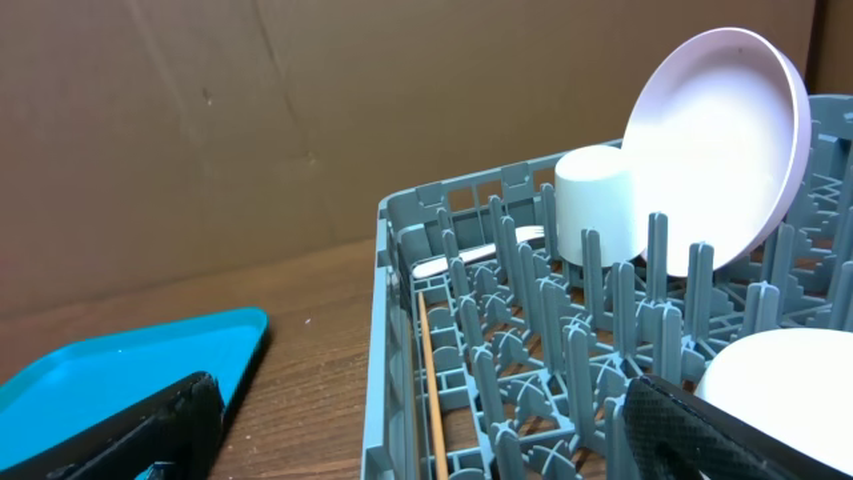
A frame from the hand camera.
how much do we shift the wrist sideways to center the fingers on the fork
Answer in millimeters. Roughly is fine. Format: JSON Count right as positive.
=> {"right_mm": 119}
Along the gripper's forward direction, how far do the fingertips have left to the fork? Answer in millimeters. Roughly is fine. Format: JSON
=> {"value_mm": 374}
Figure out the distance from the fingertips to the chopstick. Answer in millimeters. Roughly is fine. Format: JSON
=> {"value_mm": 329}
